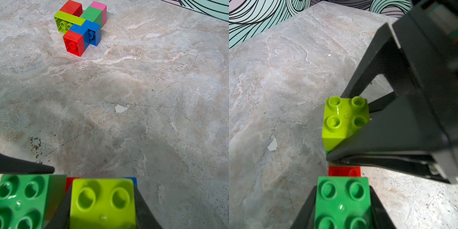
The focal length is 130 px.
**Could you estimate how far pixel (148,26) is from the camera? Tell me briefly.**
12.0 inches or so.

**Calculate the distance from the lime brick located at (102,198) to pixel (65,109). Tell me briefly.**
Estimated: 6.7 inches.

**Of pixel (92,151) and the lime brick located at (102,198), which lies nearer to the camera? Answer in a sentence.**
The lime brick located at (102,198) is nearer.

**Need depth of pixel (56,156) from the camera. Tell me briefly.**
Somewhere near 7.0 inches.

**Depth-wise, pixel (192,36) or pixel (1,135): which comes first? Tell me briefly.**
Pixel (1,135).

